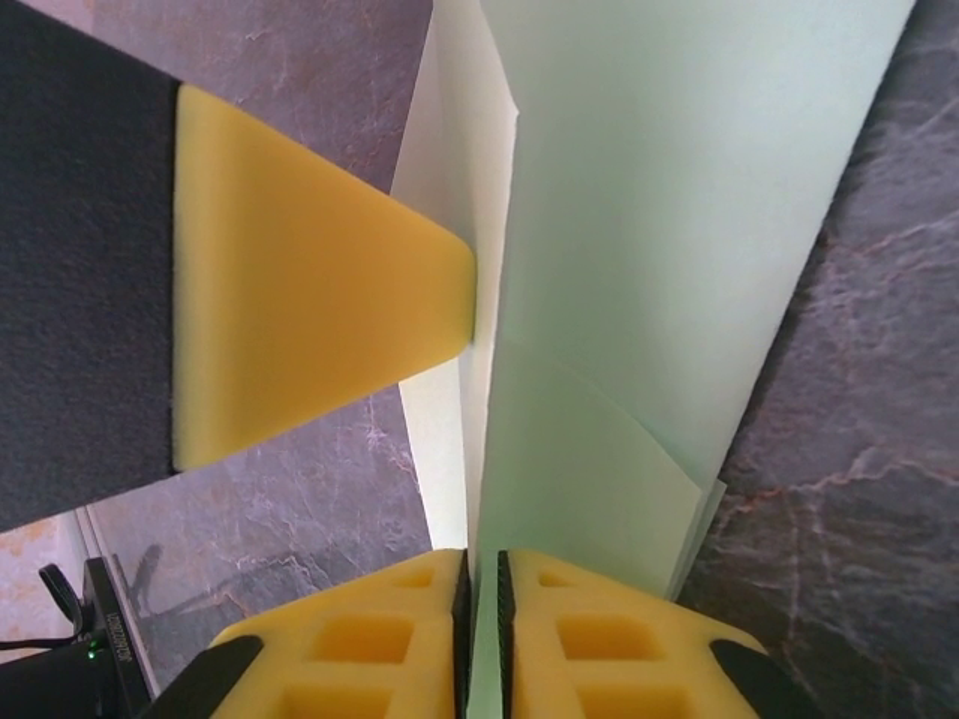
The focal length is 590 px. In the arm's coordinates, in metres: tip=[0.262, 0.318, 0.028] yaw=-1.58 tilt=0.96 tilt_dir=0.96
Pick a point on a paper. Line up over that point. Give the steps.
Paper: pixel (660, 225)
Spot straight below the gripper: (487, 574)
Error right in the picture ≈ 0.027 m
Error up in the picture ≈ 0.051 m
Picture right, in the arm's axes = (cos(yaw), sin(yaw)) = (cos(-1.58), sin(-1.58)) = (-0.009, -1.000)
Picture up, in the arm's axes = (-sin(yaw), cos(yaw)) = (1.000, -0.009)
Move = error right * picture right + error up * picture up = 0.027 * (-0.009, -1.000) + 0.051 * (1.000, -0.009) = (0.051, -0.027) m
Target = tip + move = (0.262, 0.318) + (0.051, -0.027) = (0.313, 0.291) m
Distance to move = sqrt(0.051^2 + (-0.027)^2) = 0.058 m
Already lined up (within 0.02 m)? 0.058 >= 0.02, so no
